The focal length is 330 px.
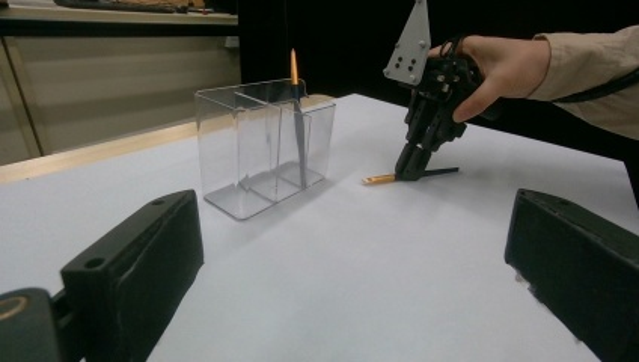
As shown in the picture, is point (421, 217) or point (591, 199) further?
point (591, 199)

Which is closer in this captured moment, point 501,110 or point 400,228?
point 400,228

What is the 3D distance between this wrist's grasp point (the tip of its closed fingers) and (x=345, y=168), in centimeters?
29.0

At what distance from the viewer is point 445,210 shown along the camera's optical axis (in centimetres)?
33.7

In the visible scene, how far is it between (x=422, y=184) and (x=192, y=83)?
1.599 m

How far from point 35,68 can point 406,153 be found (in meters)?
1.386

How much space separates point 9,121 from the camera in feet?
3.667

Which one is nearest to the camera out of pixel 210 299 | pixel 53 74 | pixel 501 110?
pixel 210 299

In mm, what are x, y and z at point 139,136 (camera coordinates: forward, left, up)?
(460, 256, 63)

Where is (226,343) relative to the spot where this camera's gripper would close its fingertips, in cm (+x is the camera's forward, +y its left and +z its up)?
(7.1, 6.2, -8.4)

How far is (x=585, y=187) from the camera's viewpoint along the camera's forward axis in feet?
1.372

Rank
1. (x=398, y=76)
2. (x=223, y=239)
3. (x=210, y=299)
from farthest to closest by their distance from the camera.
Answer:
1. (x=398, y=76)
2. (x=223, y=239)
3. (x=210, y=299)

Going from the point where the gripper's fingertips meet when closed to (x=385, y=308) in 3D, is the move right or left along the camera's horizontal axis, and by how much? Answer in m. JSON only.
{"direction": "right", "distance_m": 0.034}

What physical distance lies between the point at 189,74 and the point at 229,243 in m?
1.620

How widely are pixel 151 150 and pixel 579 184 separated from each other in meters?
0.544

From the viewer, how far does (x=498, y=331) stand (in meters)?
0.211

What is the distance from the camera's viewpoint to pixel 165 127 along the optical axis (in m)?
1.637

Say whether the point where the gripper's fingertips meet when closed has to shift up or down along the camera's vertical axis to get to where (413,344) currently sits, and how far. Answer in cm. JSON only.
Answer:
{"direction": "down", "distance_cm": 9.1}

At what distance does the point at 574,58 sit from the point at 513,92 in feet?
0.196

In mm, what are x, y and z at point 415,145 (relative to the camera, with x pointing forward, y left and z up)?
(380, -110, 41)

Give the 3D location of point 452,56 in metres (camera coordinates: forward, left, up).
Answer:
(0.328, -0.134, 0.126)

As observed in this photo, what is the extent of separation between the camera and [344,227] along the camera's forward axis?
11.60 inches

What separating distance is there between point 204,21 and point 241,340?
156.5cm

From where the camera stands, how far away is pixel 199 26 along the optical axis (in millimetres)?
1166

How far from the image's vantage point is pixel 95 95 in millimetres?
1326

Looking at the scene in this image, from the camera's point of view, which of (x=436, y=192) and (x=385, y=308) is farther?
(x=436, y=192)

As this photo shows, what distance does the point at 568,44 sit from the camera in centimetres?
31.6
